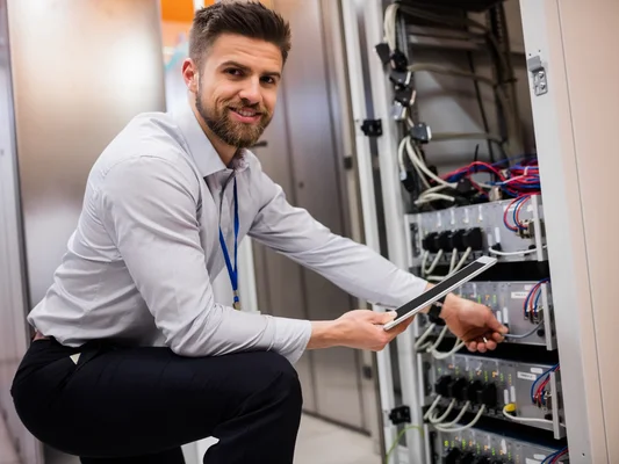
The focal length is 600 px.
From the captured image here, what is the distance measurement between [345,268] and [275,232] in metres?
0.20

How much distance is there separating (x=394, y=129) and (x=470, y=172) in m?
0.28

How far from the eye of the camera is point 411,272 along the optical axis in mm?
1932

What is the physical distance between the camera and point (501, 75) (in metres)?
2.29

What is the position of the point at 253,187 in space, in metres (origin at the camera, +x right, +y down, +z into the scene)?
(-0.14, -0.11, 1.46)

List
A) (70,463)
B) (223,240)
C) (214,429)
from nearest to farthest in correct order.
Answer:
(214,429), (223,240), (70,463)

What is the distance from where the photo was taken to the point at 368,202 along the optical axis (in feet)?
6.57

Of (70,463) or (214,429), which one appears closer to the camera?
(214,429)

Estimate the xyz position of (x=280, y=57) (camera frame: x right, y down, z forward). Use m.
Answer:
(-0.06, -0.38, 1.32)

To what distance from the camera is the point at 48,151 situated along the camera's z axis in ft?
5.82

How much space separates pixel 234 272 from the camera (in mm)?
1358

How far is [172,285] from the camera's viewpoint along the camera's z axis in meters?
1.05

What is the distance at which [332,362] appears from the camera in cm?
216

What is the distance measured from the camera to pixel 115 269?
119 cm

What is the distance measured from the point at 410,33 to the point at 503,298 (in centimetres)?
96

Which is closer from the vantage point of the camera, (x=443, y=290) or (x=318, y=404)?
(x=443, y=290)

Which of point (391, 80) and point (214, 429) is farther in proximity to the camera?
point (391, 80)

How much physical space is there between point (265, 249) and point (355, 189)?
1.33 feet

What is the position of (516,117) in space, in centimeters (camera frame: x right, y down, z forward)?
(80, -44, 230)

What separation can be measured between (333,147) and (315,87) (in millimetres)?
236

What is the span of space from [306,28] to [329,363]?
1223 mm

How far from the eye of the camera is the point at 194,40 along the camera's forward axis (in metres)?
1.31

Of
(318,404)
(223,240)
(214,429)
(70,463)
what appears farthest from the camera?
(318,404)
